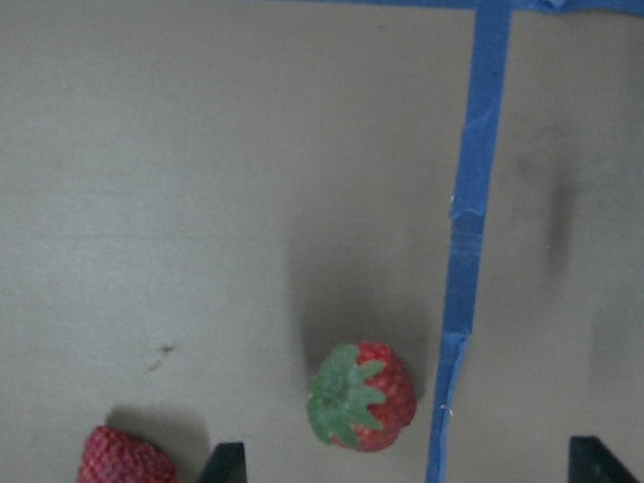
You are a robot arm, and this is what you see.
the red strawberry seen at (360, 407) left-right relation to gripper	left
